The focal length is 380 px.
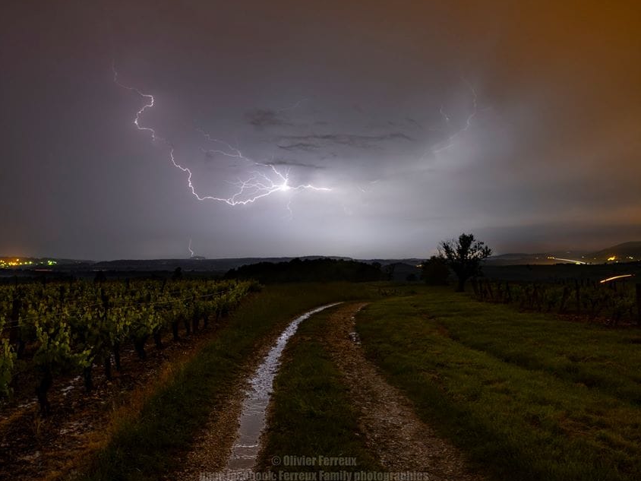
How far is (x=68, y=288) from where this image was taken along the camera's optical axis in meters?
40.7

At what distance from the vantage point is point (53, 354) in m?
12.0

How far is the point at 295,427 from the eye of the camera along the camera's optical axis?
10264mm

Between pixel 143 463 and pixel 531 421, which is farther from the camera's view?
pixel 531 421

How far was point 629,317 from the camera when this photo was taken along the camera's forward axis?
2709 cm

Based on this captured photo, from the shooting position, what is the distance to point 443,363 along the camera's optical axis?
1654cm

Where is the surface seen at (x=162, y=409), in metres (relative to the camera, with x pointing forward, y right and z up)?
(11.05, -4.61, -4.93)

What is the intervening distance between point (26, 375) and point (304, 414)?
493 inches

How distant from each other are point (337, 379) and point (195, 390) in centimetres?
531

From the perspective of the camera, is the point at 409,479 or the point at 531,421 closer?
the point at 409,479

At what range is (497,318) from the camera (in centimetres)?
2908

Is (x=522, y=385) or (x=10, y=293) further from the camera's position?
(x=10, y=293)

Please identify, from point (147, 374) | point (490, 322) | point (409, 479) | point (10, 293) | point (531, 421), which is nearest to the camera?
point (409, 479)

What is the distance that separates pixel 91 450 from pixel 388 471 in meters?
7.13

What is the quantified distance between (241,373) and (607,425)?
41.0 ft

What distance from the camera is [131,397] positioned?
1301 cm

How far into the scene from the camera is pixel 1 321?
18.5 metres

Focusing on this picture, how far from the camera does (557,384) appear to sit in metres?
13.6

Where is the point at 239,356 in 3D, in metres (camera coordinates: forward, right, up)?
(19.01, -4.04, -5.79)

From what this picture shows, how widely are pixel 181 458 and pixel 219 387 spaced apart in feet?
17.7

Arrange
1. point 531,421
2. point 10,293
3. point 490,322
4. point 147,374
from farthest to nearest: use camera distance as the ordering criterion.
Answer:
point 10,293 > point 490,322 > point 147,374 > point 531,421

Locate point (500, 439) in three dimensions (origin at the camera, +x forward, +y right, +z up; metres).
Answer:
(9.14, 4.27, -4.73)

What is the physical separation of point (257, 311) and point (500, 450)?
26266 millimetres
